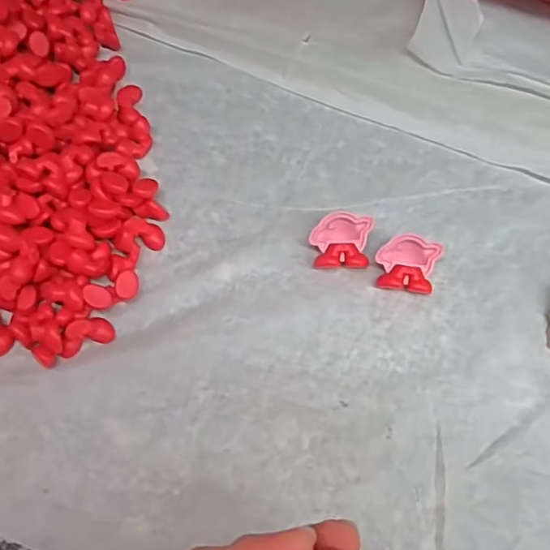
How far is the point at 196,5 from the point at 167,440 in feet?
0.963

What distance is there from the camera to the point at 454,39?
38.3 cm

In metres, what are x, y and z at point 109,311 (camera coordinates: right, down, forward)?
(-0.096, 0.021, 0.337)

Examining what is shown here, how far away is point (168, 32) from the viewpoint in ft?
1.335

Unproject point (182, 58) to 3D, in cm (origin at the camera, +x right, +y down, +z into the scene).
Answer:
(-6.5, -15.3, 40.8)

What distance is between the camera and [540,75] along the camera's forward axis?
0.383 metres

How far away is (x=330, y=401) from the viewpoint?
1.053 feet

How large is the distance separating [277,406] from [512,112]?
0.246 metres

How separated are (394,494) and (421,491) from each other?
0.014 meters

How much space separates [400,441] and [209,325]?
0.404 feet

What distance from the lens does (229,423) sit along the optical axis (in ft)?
1.033

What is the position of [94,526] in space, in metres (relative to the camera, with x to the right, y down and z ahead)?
(-0.092, 0.127, 0.294)

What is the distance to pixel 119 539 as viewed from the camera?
0.291 meters

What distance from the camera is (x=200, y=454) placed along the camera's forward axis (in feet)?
1.013

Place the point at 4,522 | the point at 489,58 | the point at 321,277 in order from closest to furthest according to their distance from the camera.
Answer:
the point at 4,522
the point at 321,277
the point at 489,58

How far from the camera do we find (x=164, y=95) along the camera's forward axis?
39.7 centimetres

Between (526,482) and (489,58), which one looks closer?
(526,482)

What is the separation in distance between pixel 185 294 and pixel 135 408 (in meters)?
0.070

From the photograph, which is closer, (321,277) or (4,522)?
(4,522)

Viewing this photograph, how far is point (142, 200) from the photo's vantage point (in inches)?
13.55

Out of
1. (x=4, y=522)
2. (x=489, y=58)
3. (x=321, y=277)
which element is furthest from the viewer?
(x=489, y=58)

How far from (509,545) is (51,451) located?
9.54 inches
